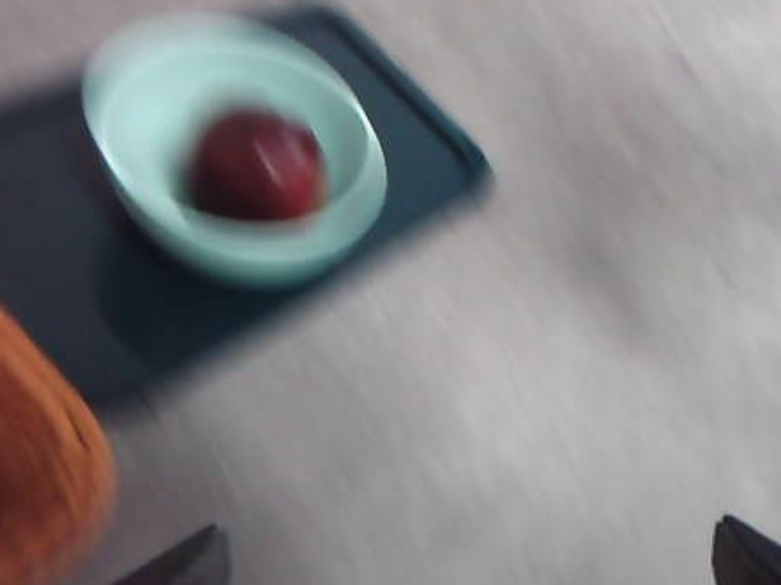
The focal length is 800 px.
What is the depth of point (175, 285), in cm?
36.8
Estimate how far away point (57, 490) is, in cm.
25.3
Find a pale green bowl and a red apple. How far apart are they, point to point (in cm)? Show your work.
Pale green bowl: at (168, 75), depth ~ 38.0 cm
Red apple: at (258, 165), depth ~ 34.7 cm
Offset in the image plane ~ 7.1 cm
Depth offset = 38.0 - 34.7 = 3.3 cm
Total distance = sqrt(offset in the image plane**2 + depth offset**2) = sqrt(7.1**2 + 3.3**2) = 7.8 cm
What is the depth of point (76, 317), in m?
0.343
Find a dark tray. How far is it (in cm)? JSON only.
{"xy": [7, 181], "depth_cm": 36.6}
